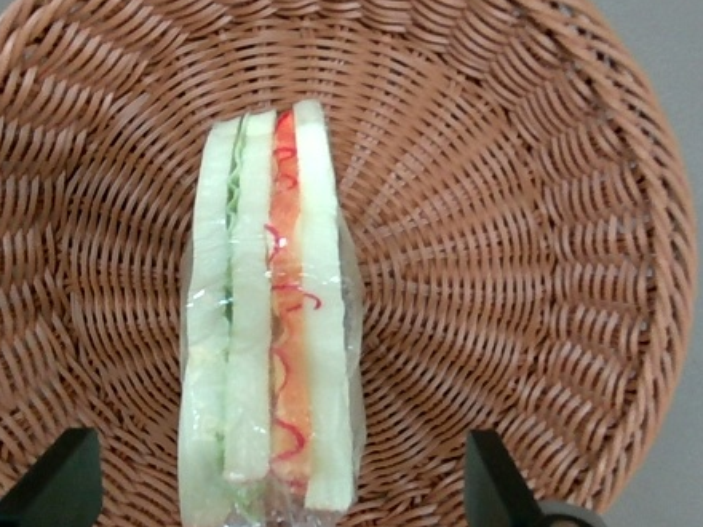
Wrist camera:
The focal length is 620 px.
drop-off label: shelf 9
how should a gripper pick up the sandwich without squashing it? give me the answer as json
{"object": "sandwich", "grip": "close gently on the two long sides", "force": "light", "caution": "the bread is soft and the clear wrap may slip, so lift slowly"}
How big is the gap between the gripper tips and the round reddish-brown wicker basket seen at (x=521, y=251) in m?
0.148 m.
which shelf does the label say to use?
shelf 9
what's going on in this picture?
a sandwich in clear plastic wrap is lying in a round woven basket, with two dark gripper fingers showing at the bottom edge.
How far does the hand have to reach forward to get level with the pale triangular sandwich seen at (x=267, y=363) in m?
0.019 m.
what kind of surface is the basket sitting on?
it's on a plain grey surface.
